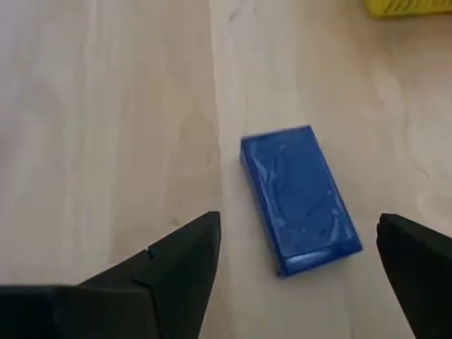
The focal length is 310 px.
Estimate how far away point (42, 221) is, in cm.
12.7
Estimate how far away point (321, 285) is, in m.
0.130
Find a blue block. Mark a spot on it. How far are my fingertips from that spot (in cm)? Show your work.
Where the fingertips would meet: pixel (297, 223), depth ~ 10.9 cm
Blue block: pixel (299, 198), depth ~ 12.9 cm
Forward = object depth - fingertip depth = 12.9 - 10.9 = 2.0 cm
Right of the fingertips ~ 0.3 cm
Down from the fingertips ~ -0.7 cm
Straight-line distance = sqrt(forward**2 + right**2 + down**2) = sqrt(2.0**2 + 0.3**2 + (-0.7)**2) = 2.1 cm
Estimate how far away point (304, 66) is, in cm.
18.5
